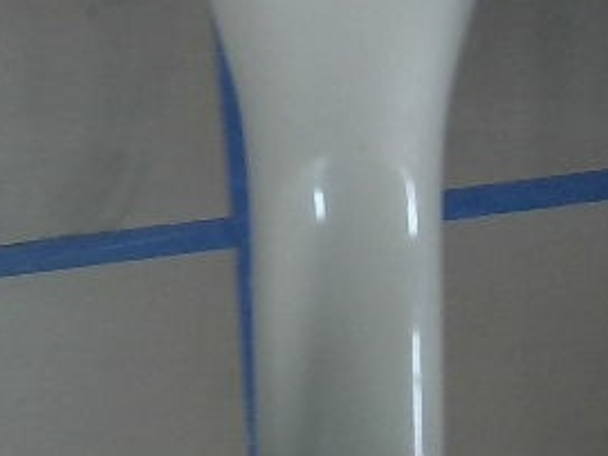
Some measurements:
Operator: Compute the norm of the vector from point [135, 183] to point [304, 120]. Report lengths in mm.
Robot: roughly 170 millimetres
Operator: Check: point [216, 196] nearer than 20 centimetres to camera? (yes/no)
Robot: No.
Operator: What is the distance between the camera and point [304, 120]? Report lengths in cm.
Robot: 12.8 centimetres, roughly.
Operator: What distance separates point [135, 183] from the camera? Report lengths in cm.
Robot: Maybe 29.2 centimetres.
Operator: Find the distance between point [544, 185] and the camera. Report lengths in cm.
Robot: Roughly 31.2 centimetres.
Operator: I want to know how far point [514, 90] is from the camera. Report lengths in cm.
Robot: 29.8 centimetres from the camera.
